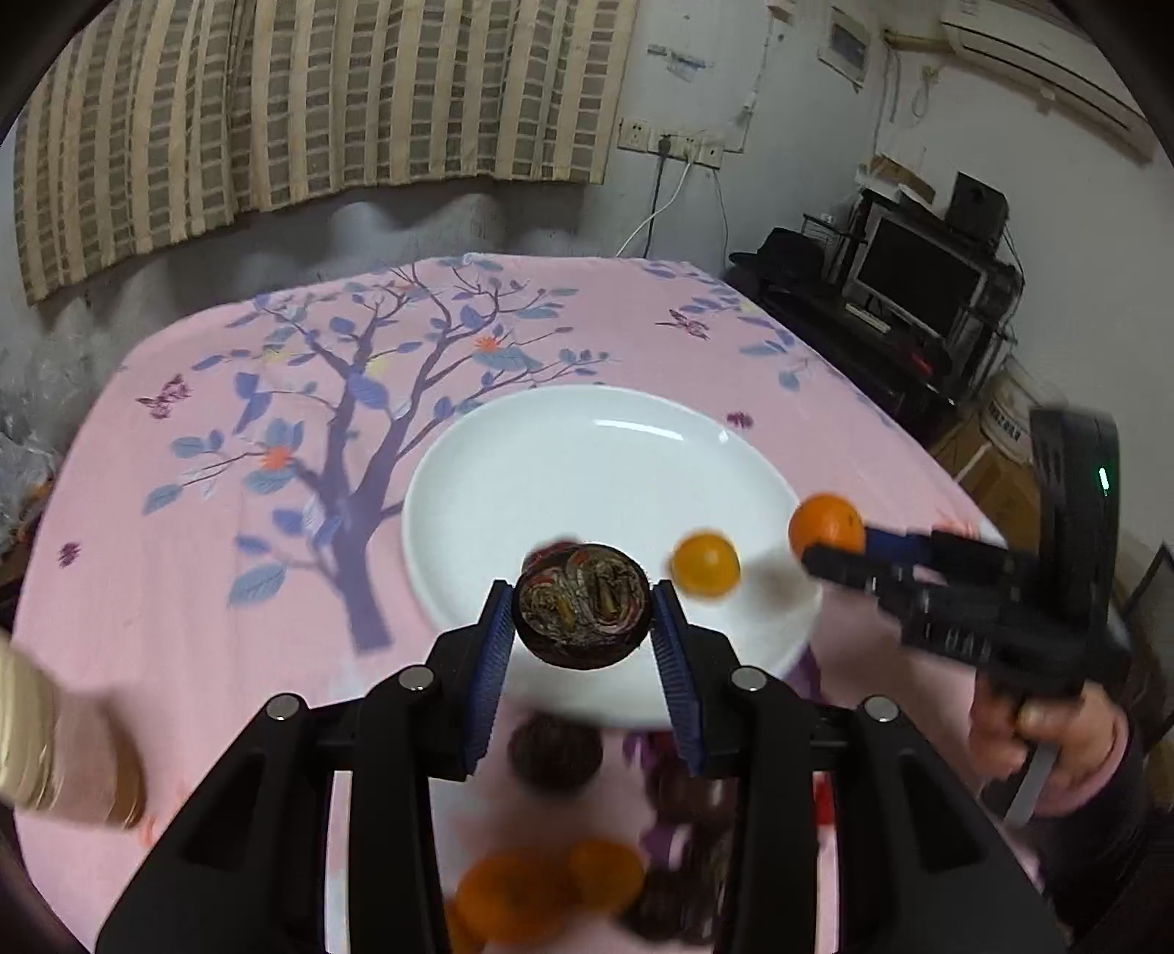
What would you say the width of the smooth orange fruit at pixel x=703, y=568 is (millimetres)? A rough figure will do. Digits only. 40
